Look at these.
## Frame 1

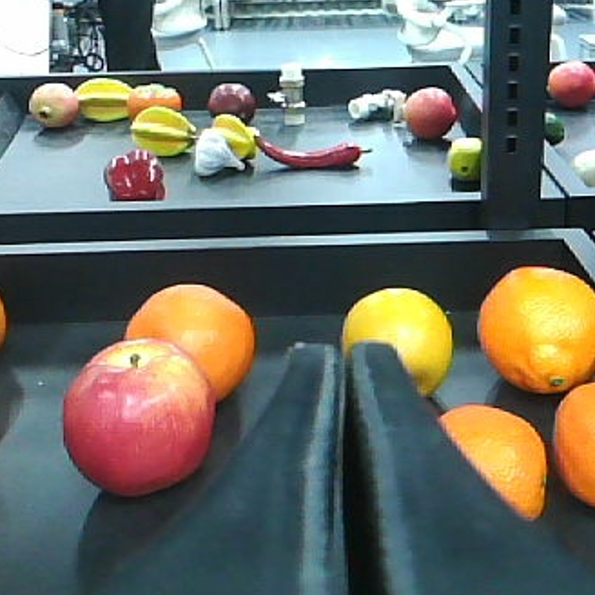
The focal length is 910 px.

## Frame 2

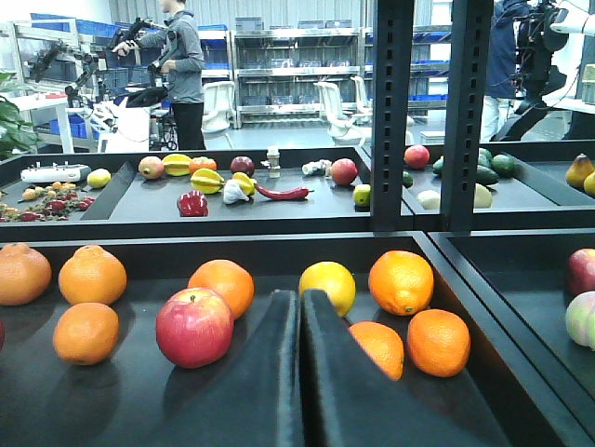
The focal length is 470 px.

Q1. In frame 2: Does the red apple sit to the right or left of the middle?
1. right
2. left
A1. 2.

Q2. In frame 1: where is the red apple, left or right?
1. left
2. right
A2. 1.

